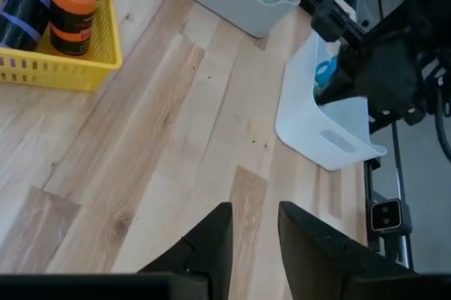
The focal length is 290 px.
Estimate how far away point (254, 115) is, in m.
0.404
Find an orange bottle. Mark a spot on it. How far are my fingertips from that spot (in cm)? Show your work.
Where the fingertips would meet: at (260, 216), depth ≈ 11.0 cm
Orange bottle: at (71, 28), depth ≈ 25.0 cm
Ahead = object depth - fingertip depth = 25.0 - 11.0 = 14.0 cm
Right of the fingertips ≈ -15.0 cm
Down from the fingertips ≈ -13.8 cm
Straight-line distance = sqrt(ahead^2 + right^2 + down^2) = sqrt(14.0^2 + (-15.0)^2 + (-13.8)^2) = 24.7 cm
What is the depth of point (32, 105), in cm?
25.6
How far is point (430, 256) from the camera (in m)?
2.106
